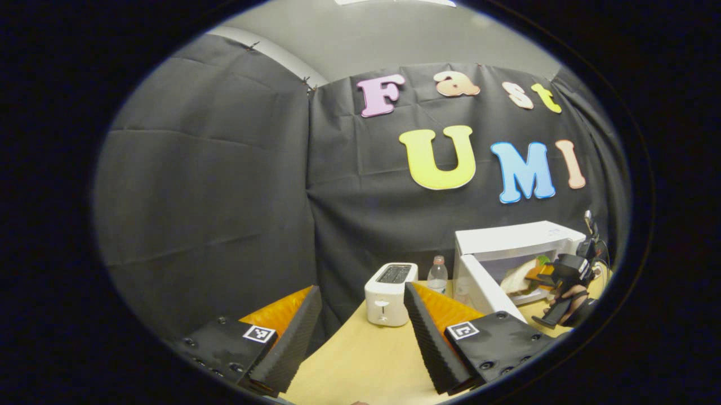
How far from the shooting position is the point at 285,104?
2.567 feet

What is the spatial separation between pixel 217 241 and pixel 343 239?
0.585m

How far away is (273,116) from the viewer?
0.713 metres

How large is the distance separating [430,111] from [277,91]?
0.837 m

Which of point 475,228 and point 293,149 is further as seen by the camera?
point 293,149

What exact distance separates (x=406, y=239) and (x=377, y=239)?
0.135 metres

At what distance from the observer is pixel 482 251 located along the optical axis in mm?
369

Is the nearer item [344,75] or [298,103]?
[298,103]

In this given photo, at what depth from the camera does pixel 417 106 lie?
2.558 feet

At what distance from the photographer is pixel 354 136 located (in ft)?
2.887

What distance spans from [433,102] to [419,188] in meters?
0.555

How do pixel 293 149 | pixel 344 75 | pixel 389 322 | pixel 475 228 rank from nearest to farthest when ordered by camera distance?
pixel 389 322 < pixel 475 228 < pixel 293 149 < pixel 344 75

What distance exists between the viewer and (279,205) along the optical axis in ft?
2.367

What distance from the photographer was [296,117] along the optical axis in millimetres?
849

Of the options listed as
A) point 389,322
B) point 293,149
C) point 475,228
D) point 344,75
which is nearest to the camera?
point 389,322

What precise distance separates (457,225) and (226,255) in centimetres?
92.4

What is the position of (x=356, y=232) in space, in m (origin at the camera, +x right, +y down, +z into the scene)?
(-0.021, 0.140, 0.850)

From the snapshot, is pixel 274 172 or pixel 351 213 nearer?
pixel 274 172

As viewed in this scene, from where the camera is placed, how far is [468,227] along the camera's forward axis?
692 mm

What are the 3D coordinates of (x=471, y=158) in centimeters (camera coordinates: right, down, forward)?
(49.1, -24.3, 67.3)

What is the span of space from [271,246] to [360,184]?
504 mm

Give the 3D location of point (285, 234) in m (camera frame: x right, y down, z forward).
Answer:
(-0.329, 0.139, 0.724)

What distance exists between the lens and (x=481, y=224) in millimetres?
674
